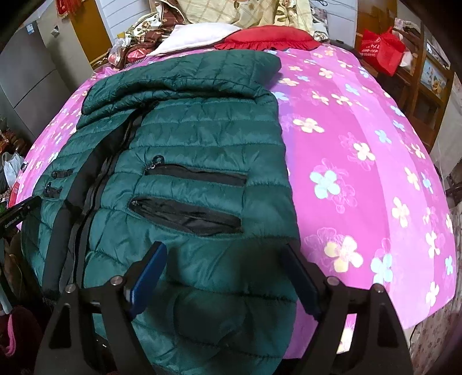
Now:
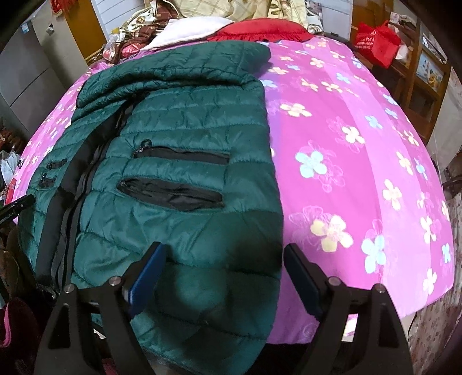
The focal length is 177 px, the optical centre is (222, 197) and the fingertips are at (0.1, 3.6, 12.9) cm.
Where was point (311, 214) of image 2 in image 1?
[325, 236]
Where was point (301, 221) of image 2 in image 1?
[315, 243]
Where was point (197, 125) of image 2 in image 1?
[211, 142]
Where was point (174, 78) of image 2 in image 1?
[185, 88]
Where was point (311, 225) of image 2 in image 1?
[324, 247]
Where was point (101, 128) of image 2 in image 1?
[109, 139]
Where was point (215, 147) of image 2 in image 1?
[232, 167]
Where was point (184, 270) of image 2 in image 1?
[204, 295]
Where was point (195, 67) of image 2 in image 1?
[207, 78]
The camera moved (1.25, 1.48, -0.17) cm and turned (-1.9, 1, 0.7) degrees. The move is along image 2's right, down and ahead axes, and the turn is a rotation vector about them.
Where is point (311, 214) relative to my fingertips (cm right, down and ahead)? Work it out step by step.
Same point in image 1: (325, 236)
Lens distortion: too large to triangulate
Depth: about 15.0 cm
Right of the camera: about 8.2 cm
Down from the camera: about 1.6 cm
Offset = (right, down, depth) - fingertips = (8.2, 1.6, 15.0) - (0.1, 3.6, 12.9) = (8.1, -2.0, 2.1) cm
Between the fingers? no
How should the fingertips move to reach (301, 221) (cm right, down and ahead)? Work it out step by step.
Same point in image 1: (315, 243)
Lens distortion: too large to triangulate
Depth: about 14.9 cm
Right of the camera: about 7.1 cm
Down from the camera: about 2.2 cm
Offset = (right, down, depth) - fingertips = (7.1, 2.2, 14.9) - (0.1, 3.6, 12.9) = (7.0, -1.4, 2.0) cm
Between the fingers? no
